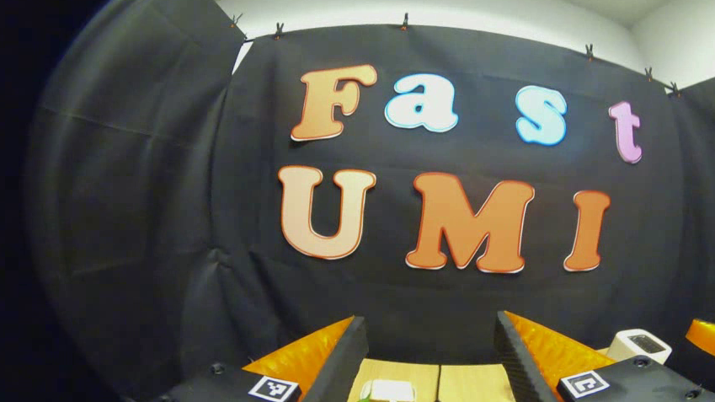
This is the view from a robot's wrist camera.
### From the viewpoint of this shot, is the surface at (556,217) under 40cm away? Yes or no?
No.

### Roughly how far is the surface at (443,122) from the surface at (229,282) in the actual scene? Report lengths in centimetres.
Roughly 95.1cm.

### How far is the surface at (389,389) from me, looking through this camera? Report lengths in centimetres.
Roughly 52.2cm.

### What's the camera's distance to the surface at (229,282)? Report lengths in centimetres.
Roughly 85.6cm.

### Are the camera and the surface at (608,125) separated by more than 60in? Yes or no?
No.

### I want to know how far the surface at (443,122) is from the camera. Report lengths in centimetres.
Roughly 76.9cm.

